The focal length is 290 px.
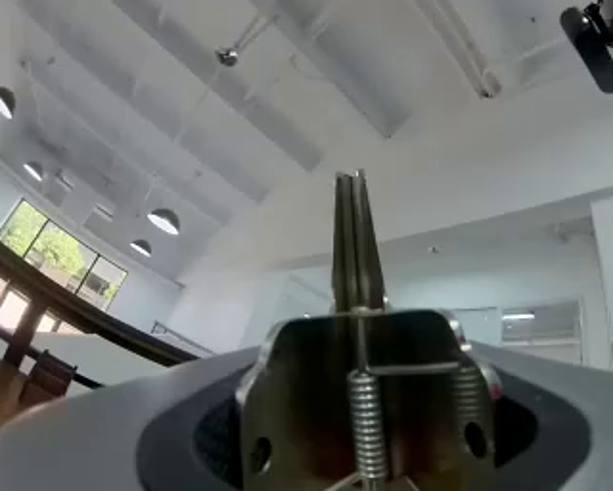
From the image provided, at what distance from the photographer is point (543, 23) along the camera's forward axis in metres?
1.344

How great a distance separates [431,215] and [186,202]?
5480 millimetres

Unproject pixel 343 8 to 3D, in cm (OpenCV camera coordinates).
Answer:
(25.4, -210.7, 205.1)

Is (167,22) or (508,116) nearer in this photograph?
(508,116)

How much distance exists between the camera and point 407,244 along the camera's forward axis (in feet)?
7.017

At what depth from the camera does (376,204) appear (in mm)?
2546

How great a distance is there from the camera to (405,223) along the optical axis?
6.936 ft

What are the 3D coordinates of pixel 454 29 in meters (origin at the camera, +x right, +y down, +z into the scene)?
(1.069, -1.619, 1.601)

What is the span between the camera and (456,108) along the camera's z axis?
88.38 inches

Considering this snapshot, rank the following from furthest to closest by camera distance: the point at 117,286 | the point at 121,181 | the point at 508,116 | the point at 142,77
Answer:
1. the point at 117,286
2. the point at 121,181
3. the point at 142,77
4. the point at 508,116

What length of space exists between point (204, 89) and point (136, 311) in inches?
246.96

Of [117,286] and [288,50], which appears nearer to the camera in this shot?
[288,50]

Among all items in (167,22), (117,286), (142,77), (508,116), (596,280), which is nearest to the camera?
(508,116)

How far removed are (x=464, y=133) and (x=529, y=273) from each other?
2.151 m

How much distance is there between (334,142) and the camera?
375.1cm

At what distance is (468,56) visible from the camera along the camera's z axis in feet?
5.669

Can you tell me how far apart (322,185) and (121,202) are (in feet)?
18.830

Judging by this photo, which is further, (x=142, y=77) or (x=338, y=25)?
(x=142, y=77)

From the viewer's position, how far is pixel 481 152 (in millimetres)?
1791

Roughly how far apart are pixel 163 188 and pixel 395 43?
213.76 inches

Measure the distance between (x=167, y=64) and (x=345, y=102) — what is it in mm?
2616

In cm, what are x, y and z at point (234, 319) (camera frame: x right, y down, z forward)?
(-103.3, 105.7, 417.0)

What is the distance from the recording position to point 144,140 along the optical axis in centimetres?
495.0
